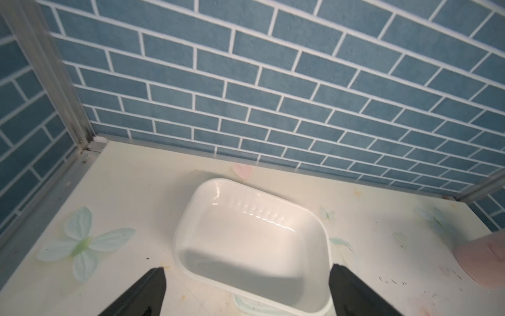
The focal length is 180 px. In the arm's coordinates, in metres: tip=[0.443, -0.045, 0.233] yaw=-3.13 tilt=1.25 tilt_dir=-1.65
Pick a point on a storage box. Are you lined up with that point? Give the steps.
Storage box: pixel (251, 246)
Going straight down, the gripper lands: below the image
Offset right in the image ≈ 0.067 m
Offset up in the image ≈ 0.106 m
Image right, in the arm's axes = (cos(yaw), sin(yaw)) = (cos(-3.13), sin(-3.13)) = (-1.000, -0.012)
Image up, in the arm's axes = (-sin(yaw), cos(yaw)) = (0.012, -1.000)
Move = offset right × image right + offset up × image up = 0.067 × (-1.000, -0.012) + 0.106 × (0.012, -1.000) = (-0.066, -0.107) m
Target = tip + move = (0.443, -0.045) + (-0.066, -0.107) = (0.377, -0.152) m
Distance to move = √((-0.066)² + (-0.107)²) = 0.126 m
Lined up (within 0.02 m)? 0.126 ≥ 0.02, so no
